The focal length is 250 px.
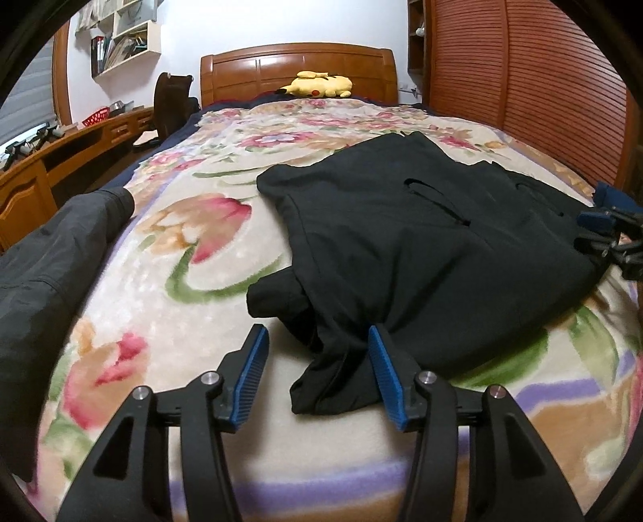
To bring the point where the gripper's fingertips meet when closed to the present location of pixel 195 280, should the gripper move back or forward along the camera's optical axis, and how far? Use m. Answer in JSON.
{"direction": "forward", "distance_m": 0.049}

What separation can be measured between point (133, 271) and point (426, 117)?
126.1 centimetres

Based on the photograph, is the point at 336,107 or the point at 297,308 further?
the point at 336,107

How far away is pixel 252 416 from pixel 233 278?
0.11 m

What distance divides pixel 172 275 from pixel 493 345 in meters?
0.23

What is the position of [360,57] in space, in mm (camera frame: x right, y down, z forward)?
(303, -1566, 1332)

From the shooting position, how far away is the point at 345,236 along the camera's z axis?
135mm

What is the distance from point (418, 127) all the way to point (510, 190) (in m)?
0.71

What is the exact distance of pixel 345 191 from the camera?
221 millimetres

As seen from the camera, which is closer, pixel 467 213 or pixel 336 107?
pixel 467 213

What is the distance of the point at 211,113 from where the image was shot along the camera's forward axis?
115.5 centimetres

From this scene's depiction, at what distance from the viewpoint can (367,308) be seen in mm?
117

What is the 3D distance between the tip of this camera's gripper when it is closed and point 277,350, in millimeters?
26

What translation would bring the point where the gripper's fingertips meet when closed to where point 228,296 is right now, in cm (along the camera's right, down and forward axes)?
(-6.4, -1.4, 3.5)

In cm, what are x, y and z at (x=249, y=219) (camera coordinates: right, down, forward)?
(-7.2, -4.9, 24.5)

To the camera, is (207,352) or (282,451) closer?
(282,451)

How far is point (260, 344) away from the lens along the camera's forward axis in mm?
100

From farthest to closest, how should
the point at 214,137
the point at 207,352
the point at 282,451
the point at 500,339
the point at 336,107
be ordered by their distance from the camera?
the point at 336,107, the point at 214,137, the point at 207,352, the point at 500,339, the point at 282,451

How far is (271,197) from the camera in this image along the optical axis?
0.26 meters

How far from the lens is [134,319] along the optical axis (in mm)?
141

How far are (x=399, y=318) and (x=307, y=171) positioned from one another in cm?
20.2

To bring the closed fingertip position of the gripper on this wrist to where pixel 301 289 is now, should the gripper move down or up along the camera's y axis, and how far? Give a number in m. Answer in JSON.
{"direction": "up", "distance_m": 0.024}

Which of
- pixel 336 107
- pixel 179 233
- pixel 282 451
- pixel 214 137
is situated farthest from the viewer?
pixel 336 107

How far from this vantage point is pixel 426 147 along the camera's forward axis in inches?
10.75

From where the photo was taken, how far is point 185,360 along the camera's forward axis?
11.8cm

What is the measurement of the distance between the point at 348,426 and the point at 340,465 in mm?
20

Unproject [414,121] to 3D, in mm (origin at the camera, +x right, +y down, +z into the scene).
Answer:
(408, -631, 885)
